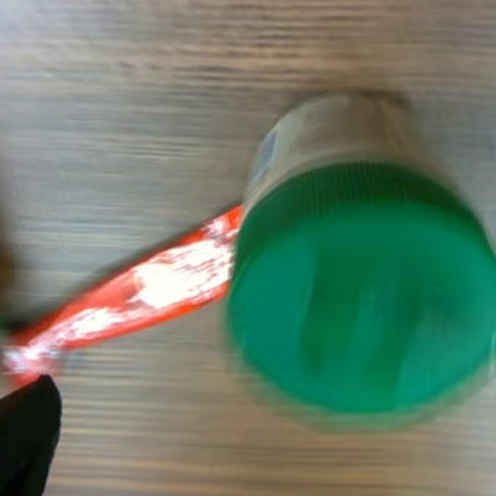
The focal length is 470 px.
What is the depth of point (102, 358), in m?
0.238
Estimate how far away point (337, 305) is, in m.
0.099
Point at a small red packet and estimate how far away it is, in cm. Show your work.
Location: (177, 279)
Edges: (114, 276), (143, 326)
Size in the image = √((143 - 114)² + (326 - 276)²) = 58 px
True size ≈ 2.6 cm
Depth = focal length · true size / size in the image = 470 · 2.6 / 58 = 21.1 cm
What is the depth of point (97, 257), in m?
0.206
